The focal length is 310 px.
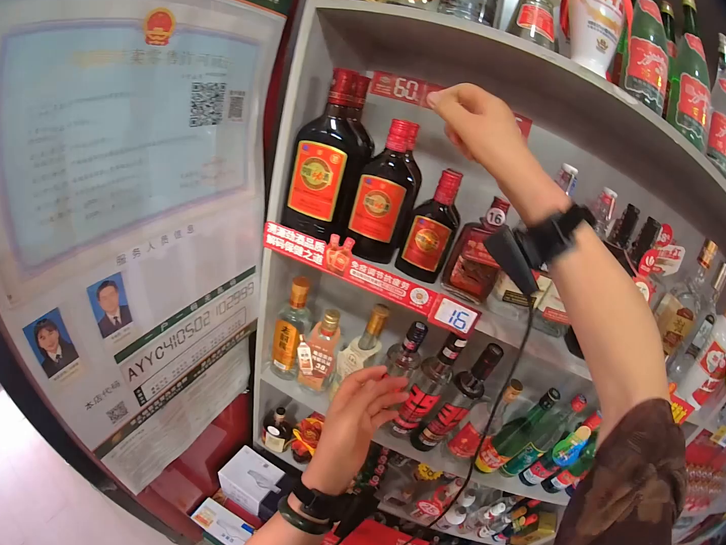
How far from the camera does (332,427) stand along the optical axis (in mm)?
333

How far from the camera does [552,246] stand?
0.743ft

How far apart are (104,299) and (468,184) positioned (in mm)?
644

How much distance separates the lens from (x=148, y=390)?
33.3cm

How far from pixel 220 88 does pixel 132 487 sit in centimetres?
70.6

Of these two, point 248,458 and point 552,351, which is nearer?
point 552,351

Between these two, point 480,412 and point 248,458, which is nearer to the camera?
point 480,412

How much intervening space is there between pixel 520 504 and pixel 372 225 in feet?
3.098

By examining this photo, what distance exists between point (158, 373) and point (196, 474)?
0.747 m

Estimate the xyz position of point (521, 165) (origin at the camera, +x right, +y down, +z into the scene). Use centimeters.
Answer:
(13.2, -8.6, 22.1)

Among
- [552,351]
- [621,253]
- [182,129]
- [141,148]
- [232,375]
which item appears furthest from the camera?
[232,375]

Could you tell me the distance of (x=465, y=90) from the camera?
259mm

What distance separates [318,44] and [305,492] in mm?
585

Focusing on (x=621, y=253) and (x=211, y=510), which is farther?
(x=211, y=510)

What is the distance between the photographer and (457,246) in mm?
421

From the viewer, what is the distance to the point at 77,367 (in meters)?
0.214

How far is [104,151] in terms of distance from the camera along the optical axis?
0.625ft

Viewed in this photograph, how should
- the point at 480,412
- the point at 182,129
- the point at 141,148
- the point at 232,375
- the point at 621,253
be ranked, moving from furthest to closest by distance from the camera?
the point at 232,375 > the point at 480,412 > the point at 621,253 > the point at 182,129 > the point at 141,148

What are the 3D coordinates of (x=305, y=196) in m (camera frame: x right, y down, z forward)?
(-0.081, -0.108, 0.427)

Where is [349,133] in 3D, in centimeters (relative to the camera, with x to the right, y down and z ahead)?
(-1.6, -19.3, 40.5)

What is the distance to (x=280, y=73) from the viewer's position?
15.29 inches

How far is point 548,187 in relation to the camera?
8.55 inches

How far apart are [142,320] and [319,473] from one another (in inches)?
10.87
